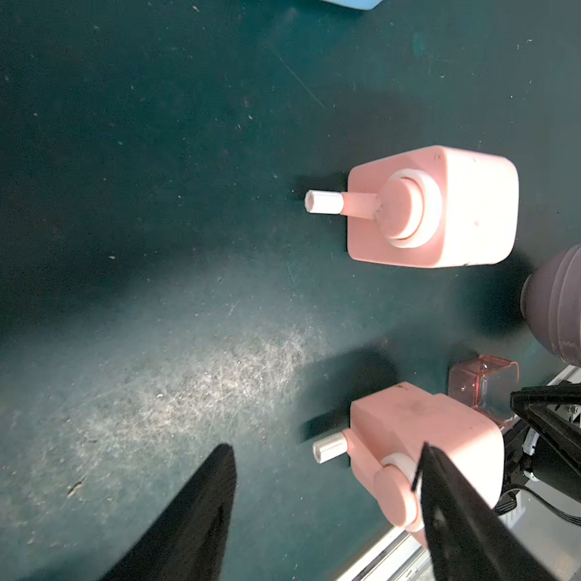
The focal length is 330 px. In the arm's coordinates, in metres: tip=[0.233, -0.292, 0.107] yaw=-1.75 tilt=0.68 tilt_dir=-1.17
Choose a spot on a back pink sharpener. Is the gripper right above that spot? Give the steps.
Back pink sharpener: pixel (430, 202)
Spot straight below the gripper: (225, 366)
Error right in the picture ≈ 0.066 m
Error up in the picture ≈ 0.078 m
Picture right, in the arm's axes = (cos(yaw), sin(yaw)) = (cos(-1.75), sin(-1.75)) = (-0.178, -0.984)
Picture up, in the arm's axes = (-sin(yaw), cos(yaw)) = (0.984, -0.178)
Move = error right × picture right + error up × picture up = 0.066 × (-0.178, -0.984) + 0.078 × (0.984, -0.178) = (0.065, -0.079) m
Target = tip + move = (0.233, -0.292) + (0.065, -0.079) = (0.298, -0.371) m
Distance to move = √(0.065² + (-0.079)²) = 0.102 m
Lined up (within 0.02 m)? 0.102 ≥ 0.02, so no
